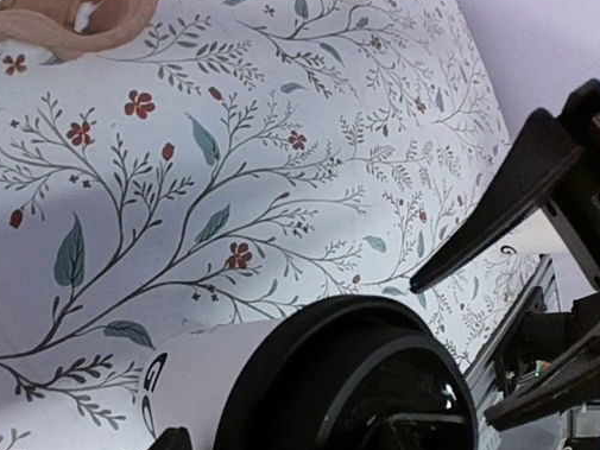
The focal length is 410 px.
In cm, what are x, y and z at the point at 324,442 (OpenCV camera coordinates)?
(0.6, 4.6, 7.8)

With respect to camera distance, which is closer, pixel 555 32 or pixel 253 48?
pixel 253 48

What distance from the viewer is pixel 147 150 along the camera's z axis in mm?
190

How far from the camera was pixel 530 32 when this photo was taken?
51.9cm

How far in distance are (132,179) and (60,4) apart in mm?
107

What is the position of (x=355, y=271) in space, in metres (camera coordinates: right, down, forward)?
(0.038, 0.031, 0.272)

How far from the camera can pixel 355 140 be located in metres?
0.297

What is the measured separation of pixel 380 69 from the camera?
34.2cm

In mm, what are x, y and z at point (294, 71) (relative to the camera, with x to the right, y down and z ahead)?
(-4, -106, 268)

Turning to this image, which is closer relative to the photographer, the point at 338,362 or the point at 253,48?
the point at 338,362

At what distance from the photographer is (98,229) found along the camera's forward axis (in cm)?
16.7

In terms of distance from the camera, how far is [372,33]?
1.142ft

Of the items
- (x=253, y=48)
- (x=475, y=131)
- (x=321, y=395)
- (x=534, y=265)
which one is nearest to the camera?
(x=321, y=395)

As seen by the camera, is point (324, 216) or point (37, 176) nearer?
point (37, 176)

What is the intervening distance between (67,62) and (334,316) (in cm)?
17.5

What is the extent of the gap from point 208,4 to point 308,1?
0.328 feet

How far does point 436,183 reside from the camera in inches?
14.49

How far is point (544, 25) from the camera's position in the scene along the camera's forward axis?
0.500 meters

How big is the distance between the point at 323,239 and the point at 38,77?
7.45 inches

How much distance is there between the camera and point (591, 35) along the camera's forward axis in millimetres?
455

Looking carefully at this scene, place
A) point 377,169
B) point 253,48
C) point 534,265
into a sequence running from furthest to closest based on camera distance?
point 534,265 → point 377,169 → point 253,48

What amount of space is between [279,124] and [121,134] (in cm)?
10.3

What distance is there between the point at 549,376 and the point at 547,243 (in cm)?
29.1
